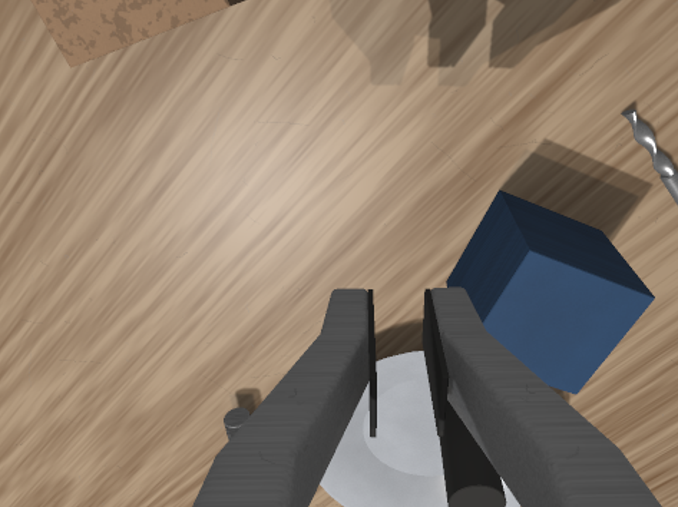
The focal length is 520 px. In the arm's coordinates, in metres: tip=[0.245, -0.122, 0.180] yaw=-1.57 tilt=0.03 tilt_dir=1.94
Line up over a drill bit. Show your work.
Drill bit: pixel (665, 169)
Spot straight below the gripper: (389, 164)
Offset right in the image ~ 0.130 m
Offset up in the image ~ 0.000 m
Image right, in the arm's axes = (cos(yaw), sin(yaw)) = (cos(-1.57), sin(-1.57)) = (0.001, -1.000)
Image up, in the arm's axes = (-sin(yaw), cos(yaw)) = (1.000, 0.001)
Move = offset right * image right + offset up * image up = 0.130 * (0.001, -1.000) + 0.000 * (1.000, 0.001) = (0.000, -0.130) m
New position = tip + move = (0.245, -0.122) + (0.000, -0.130) = (0.245, -0.252) m
Length of the move = sqrt(0.000**2 + (-0.130)**2) = 0.130 m
Lined up before moving (within 0.02 m)? 0.130 >= 0.02, so no
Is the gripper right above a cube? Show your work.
Cube: pixel (549, 290)
Spot straight below the gripper: (389, 164)
Offset right in the image ~ 0.065 m
Offset up in the image ~ -0.032 m
Image right, in the arm's axes = (cos(yaw), sin(yaw)) = (cos(-1.57), sin(-1.57)) = (0.001, -1.000)
Image up, in the arm's axes = (-sin(yaw), cos(yaw)) = (1.000, 0.001)
Move = offset right * image right + offset up * image up = 0.065 * (0.001, -1.000) + (-0.032) * (1.000, 0.001) = (-0.032, -0.065) m
New position = tip + move = (0.245, -0.122) + (-0.032, -0.065) = (0.213, -0.187) m
Length of the move = sqrt((-0.032)**2 + (-0.065)**2) = 0.072 m
Lined up (within 0.02 m)? 0.072 >= 0.02, so no
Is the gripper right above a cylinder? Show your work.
Cylinder: pixel (469, 474)
Spot straight below the gripper: (389, 164)
Offset right in the image ~ 0.042 m
Offset up in the image ~ -0.149 m
Image right, in the arm's axes = (cos(yaw), sin(yaw)) = (cos(-1.57), sin(-1.57)) = (0.001, -1.000)
Image up, in the arm's axes = (-sin(yaw), cos(yaw)) = (1.000, 0.001)
Move = offset right * image right + offset up * image up = 0.042 * (0.001, -1.000) + (-0.149) * (1.000, 0.001) = (-0.149, -0.042) m
New position = tip + move = (0.245, -0.122) + (-0.149, -0.042) = (0.096, -0.164) m
Length of the move = sqrt((-0.149)**2 + (-0.042)**2) = 0.155 m
Lined up (within 0.02 m)? 0.155 >= 0.02, so no
